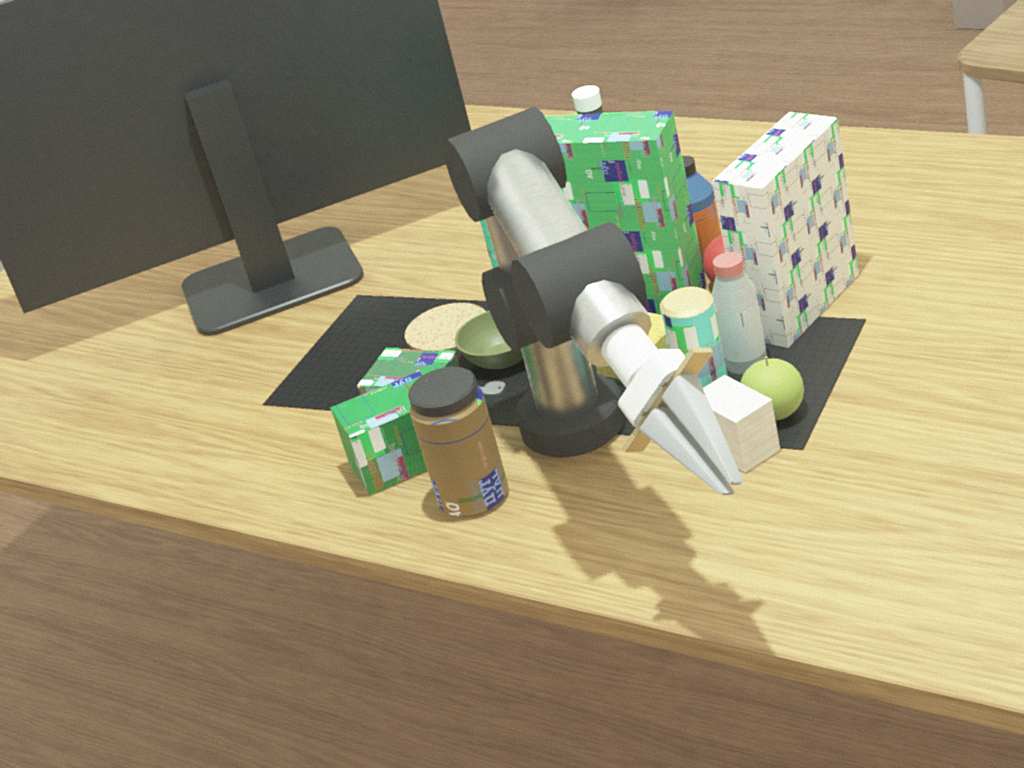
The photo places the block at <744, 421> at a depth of 1.7 m.
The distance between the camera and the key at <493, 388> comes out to 2.0 m.
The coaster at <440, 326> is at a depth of 2.1 m.
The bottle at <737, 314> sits 1.8 m from the camera.
